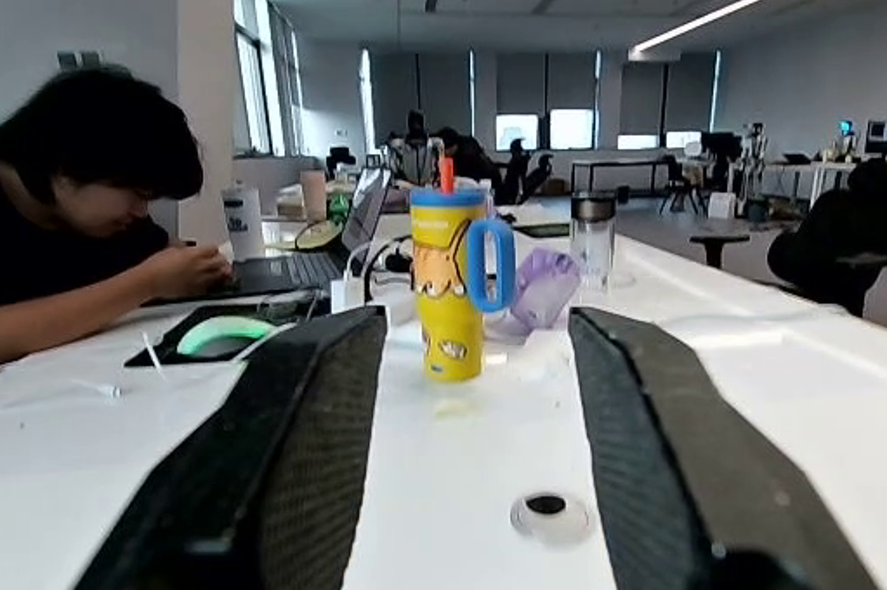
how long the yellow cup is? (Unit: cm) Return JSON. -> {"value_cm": 21.1}
